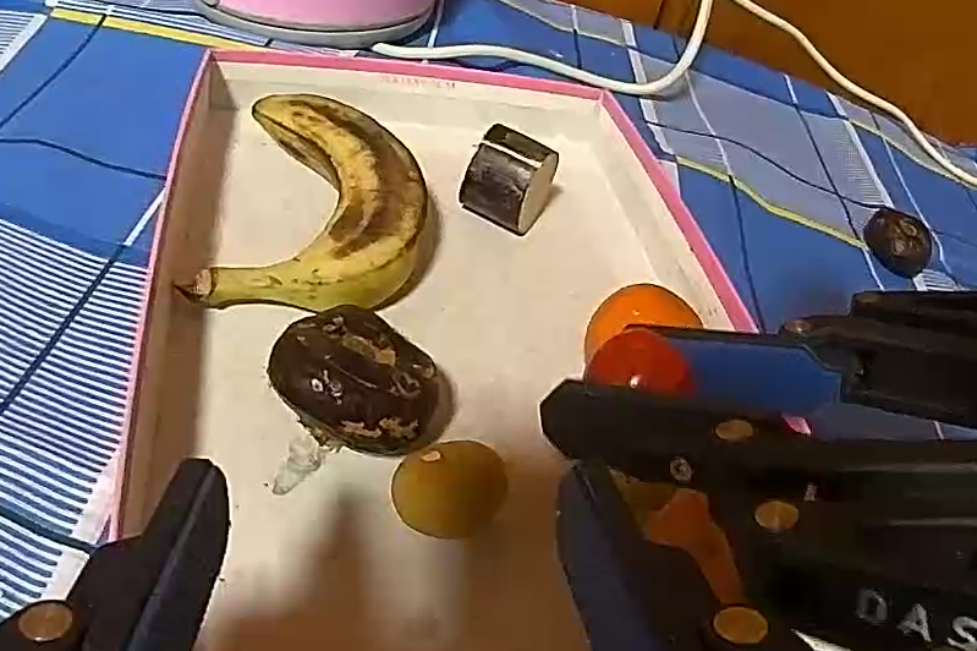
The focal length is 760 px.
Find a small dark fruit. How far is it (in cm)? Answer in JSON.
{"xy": [896, 242], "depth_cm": 34.0}
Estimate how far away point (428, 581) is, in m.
0.180
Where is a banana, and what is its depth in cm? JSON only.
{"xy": [358, 206], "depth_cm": 25.3}
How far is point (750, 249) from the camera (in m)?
0.323
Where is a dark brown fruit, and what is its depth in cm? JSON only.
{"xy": [355, 379], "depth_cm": 18.3}
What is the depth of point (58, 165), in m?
0.285
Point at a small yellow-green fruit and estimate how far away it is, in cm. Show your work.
Location: (446, 488)
Edge pixels: (446, 540), (452, 441)
Size in the image = sqrt((452 - 446)**2 + (540 - 441)**2) = 99 px
Real size ~ 2.5 cm
Depth = focal length * real size / size in the image = 760 * 2.5 / 99 = 19.2 cm
